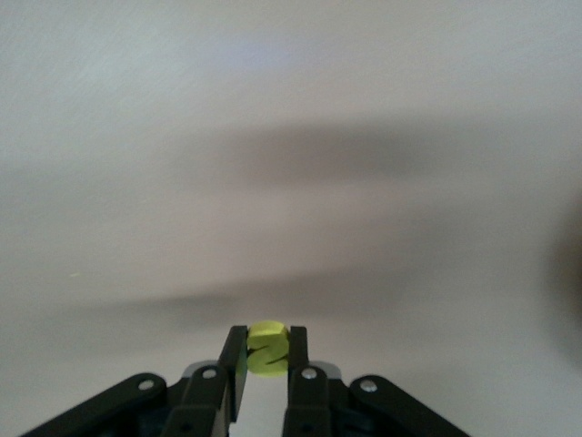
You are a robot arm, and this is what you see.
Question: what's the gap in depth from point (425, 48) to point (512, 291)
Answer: Depth difference is 48 mm.

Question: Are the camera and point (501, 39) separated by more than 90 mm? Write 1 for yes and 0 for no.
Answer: 1

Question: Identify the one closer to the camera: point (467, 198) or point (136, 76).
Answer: Point (136, 76) is nearer the lens.

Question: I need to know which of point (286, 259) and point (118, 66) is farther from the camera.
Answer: Point (286, 259) is further away.

